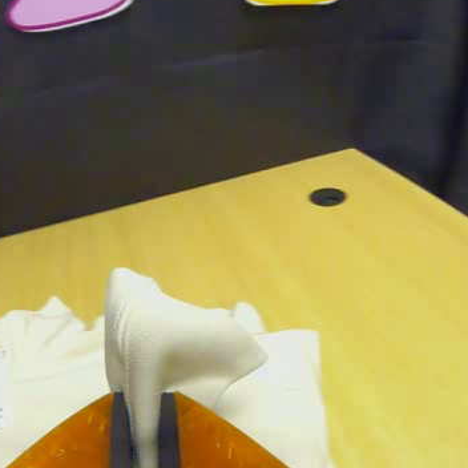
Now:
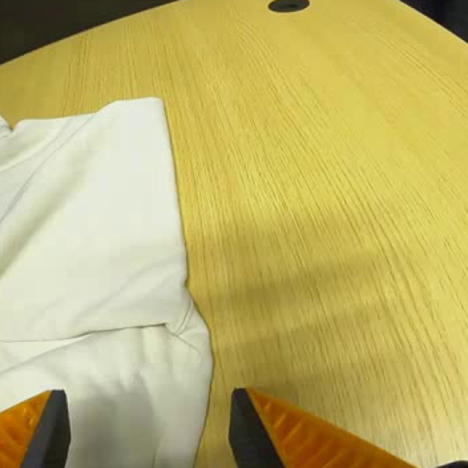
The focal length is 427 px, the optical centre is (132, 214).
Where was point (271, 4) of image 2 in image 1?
[311, 196]
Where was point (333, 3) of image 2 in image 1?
[367, 196]
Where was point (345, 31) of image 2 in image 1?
[387, 229]
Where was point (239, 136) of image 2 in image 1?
[333, 341]
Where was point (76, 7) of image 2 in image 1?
[120, 181]
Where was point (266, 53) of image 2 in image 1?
[326, 252]
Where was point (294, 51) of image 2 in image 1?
[351, 250]
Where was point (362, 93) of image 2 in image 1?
[421, 293]
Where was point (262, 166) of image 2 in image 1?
[362, 369]
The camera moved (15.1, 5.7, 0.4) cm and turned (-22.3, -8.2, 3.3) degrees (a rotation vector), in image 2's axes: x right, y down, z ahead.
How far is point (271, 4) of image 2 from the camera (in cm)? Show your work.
In image 1: (311, 196)
Lens distortion: too large to triangulate
Depth by eye ≈ 49.9 cm
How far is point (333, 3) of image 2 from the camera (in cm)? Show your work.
In image 1: (367, 196)
Lens distortion: too large to triangulate
Depth by eye ≈ 45.1 cm
